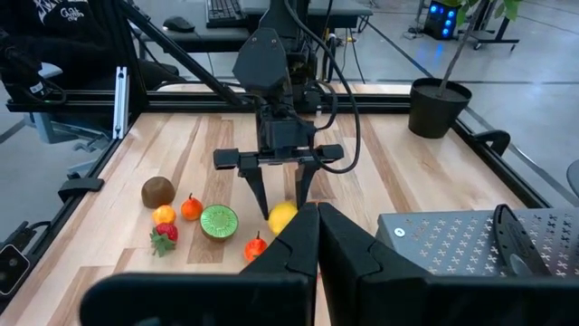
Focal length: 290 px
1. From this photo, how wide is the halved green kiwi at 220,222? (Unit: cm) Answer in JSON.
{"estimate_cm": 4.9}
